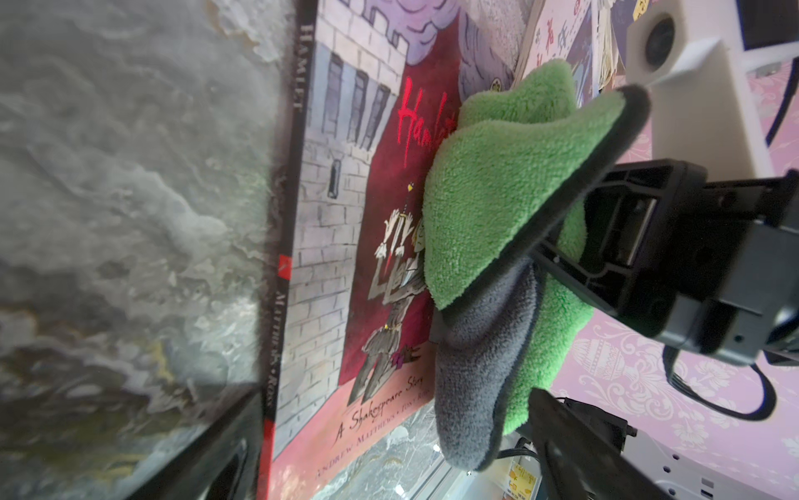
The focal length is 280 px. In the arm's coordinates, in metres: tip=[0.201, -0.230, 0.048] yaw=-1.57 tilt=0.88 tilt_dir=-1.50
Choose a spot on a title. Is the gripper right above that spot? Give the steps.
Title: pixel (421, 122)
Spot straight below the gripper: (330, 352)
Error right in the image: about 0.060 m
Error up in the image: about 0.081 m
Image right, in the arm's axes = (cos(yaw), sin(yaw)) = (cos(-1.57), sin(-1.57)) = (0.001, -1.000)
Image up, in the arm's axes = (-sin(yaw), cos(yaw)) = (1.000, 0.001)
Move = error right * image right + error up * image up = 0.060 * (0.001, -1.000) + 0.081 * (1.000, 0.001) = (0.081, -0.060) m
Goal = tip + move = (0.201, -0.230) + (0.081, -0.060) = (0.282, -0.290) m
Length of the move = sqrt(0.081^2 + (-0.060)^2) = 0.101 m
Lined up (within 0.02 m)? 0.101 >= 0.02, so no
